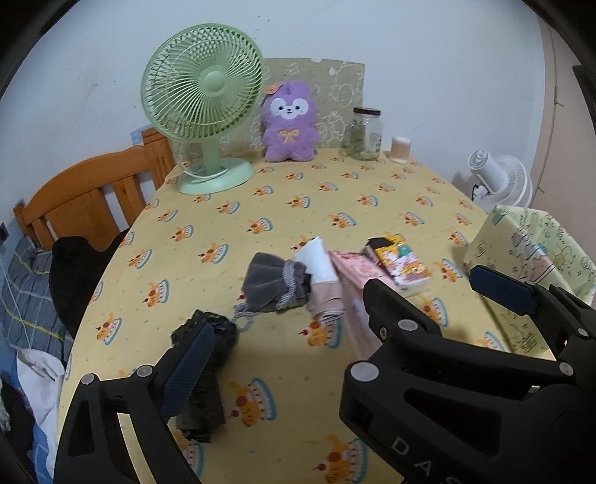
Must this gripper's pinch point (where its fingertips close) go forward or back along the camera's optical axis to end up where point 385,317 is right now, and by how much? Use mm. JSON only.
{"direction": "back", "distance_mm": 44}

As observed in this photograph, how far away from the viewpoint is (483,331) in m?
0.18

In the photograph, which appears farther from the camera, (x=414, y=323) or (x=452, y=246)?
(x=452, y=246)

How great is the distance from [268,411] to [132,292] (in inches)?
8.36

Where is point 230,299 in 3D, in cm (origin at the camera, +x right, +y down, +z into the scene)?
(-7.1, 4.0, 22.3)

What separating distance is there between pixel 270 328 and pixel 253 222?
0.586 feet

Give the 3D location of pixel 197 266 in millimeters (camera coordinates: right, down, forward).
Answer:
(-124, 7, 258)

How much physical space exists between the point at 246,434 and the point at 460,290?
0.26m

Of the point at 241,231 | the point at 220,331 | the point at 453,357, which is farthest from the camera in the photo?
the point at 241,231

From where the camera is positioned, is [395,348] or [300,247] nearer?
[395,348]

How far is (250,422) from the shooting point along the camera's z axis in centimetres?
13.5

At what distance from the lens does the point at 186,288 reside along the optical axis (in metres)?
0.23

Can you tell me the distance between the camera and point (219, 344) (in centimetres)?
16.1

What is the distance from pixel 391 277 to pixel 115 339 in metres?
0.29

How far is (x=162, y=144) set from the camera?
1.596ft

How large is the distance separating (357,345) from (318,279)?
0.239 ft

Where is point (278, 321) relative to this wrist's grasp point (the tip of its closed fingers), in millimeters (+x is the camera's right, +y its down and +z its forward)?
(-20, 21, 73)

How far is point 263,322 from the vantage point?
0.20 metres

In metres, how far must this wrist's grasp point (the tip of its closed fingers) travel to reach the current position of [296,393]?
0.07

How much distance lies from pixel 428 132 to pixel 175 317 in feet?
2.79

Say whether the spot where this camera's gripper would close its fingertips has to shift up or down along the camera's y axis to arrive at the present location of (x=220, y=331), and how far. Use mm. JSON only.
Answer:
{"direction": "down", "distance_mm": 22}

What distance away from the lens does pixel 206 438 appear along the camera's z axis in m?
0.11

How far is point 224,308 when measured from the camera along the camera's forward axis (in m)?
0.21

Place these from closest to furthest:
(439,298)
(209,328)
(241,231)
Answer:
(209,328)
(439,298)
(241,231)

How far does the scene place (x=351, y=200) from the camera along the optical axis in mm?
373

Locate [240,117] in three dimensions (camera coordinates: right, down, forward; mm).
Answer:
(-109, -257, 346)

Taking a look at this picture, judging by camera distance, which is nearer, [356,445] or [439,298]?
[356,445]
